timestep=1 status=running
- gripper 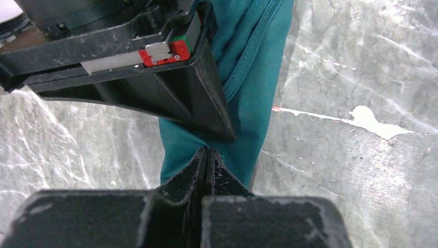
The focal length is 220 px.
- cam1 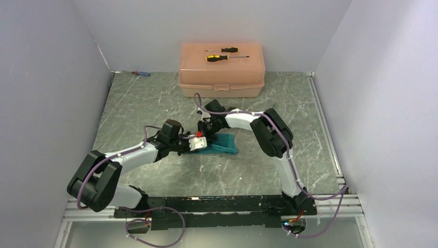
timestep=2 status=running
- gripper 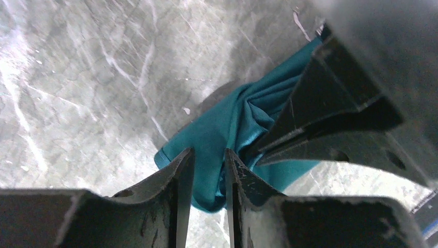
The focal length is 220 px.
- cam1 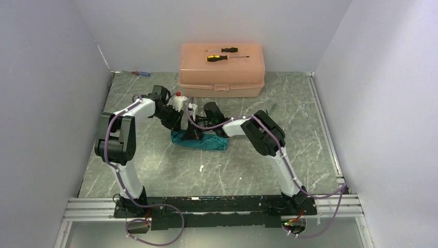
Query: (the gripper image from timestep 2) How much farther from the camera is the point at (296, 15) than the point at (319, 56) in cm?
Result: 9.0 cm.
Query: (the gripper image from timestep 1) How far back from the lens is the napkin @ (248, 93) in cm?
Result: 13.7 cm.
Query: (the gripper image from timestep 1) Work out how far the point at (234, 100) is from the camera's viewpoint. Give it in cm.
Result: 13.9 cm.
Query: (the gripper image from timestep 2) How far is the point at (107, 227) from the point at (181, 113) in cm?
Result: 12.2 cm.
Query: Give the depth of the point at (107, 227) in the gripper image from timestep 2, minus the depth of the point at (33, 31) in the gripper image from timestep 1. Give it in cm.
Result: -6.0 cm.
